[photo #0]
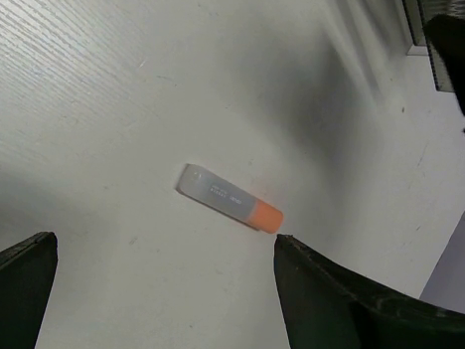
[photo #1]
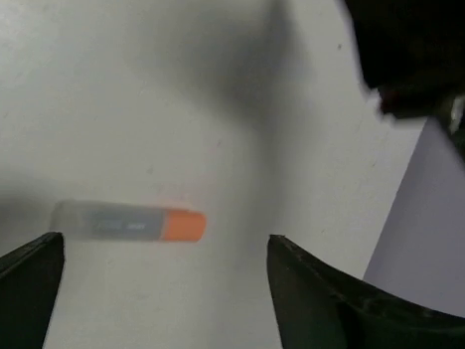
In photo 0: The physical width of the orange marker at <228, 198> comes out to 2.4 centimeters.
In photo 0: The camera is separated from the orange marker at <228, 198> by 30.9 centimeters.
